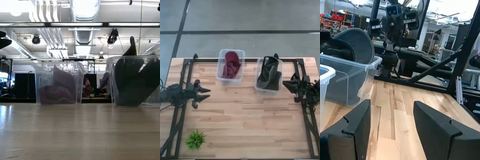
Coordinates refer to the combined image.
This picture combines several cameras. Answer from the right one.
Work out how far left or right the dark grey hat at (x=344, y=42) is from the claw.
Left by 126 millimeters
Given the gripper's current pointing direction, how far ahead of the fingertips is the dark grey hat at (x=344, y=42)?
366 millimeters
